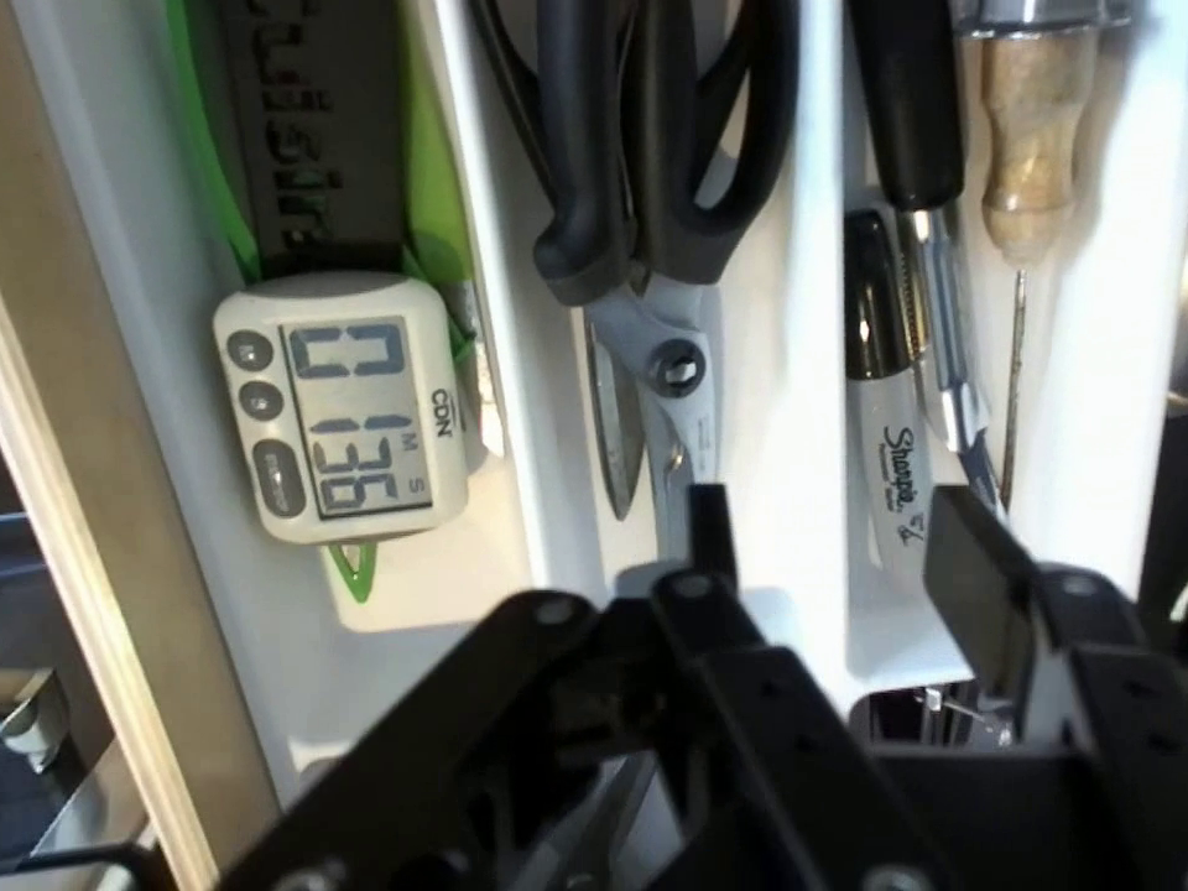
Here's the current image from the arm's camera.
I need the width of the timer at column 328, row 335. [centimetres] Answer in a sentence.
The timer at column 328, row 335 measures 6.2 centimetres across.
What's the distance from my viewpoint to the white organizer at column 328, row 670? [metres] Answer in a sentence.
The z-distance from the camera to the white organizer at column 328, row 670 is 0.317 metres.
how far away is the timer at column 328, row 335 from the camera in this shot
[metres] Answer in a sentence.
The depth of the timer at column 328, row 335 is 0.256 metres.
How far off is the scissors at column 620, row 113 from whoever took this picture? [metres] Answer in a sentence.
In this image, the depth of the scissors at column 620, row 113 is roughly 0.234 metres.
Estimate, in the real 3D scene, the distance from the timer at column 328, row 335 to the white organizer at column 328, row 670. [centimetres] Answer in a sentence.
The distance separating the timer at column 328, row 335 and the white organizer at column 328, row 670 is roughly 12.7 centimetres.
